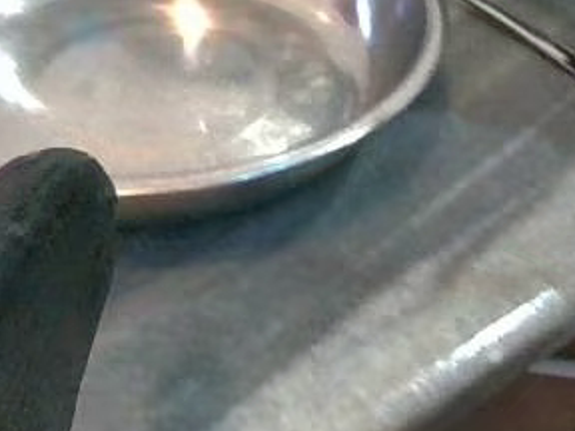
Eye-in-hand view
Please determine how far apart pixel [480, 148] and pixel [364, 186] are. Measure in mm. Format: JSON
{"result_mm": 37}
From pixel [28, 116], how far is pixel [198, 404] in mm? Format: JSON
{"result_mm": 104}
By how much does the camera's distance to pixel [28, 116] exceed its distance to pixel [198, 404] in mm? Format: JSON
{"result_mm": 62}
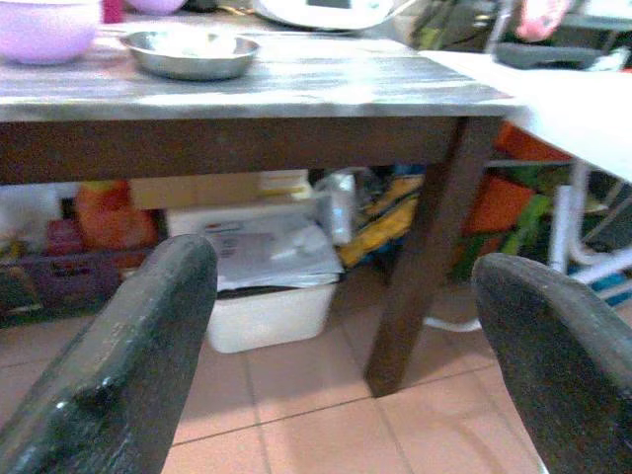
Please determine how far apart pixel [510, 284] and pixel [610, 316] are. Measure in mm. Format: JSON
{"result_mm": 20}
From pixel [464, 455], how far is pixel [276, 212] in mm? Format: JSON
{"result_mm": 703}
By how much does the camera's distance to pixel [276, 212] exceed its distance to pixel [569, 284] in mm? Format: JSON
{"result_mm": 953}
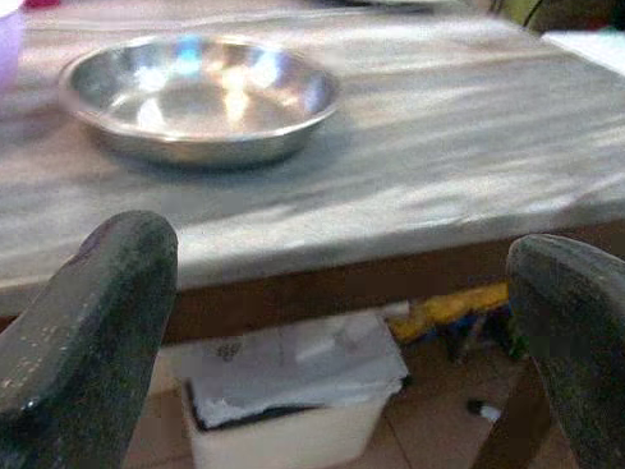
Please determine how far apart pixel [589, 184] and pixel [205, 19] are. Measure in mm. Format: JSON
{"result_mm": 350}
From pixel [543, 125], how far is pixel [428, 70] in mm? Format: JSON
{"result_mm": 108}
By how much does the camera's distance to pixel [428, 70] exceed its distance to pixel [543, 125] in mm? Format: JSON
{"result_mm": 63}
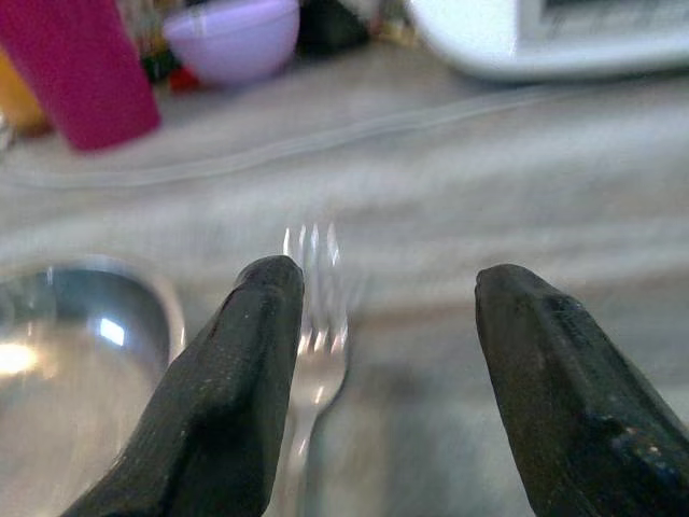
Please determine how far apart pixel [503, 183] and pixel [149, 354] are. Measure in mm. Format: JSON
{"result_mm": 167}
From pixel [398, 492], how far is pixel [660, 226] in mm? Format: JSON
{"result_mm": 137}
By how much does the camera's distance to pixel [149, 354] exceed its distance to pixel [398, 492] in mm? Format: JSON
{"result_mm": 38}
